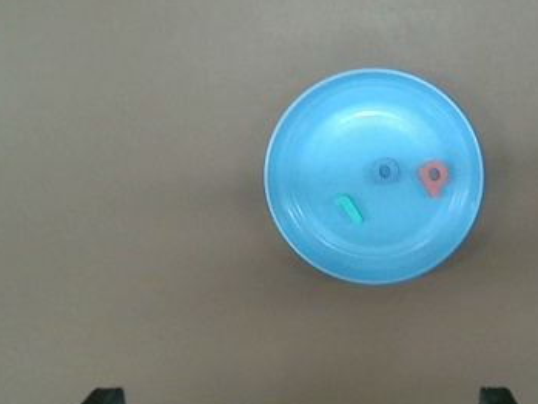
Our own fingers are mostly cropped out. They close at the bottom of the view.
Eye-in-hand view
Is the blue plate at (305, 145) within a radius of 180 mm around the gripper fingertips?
=> No
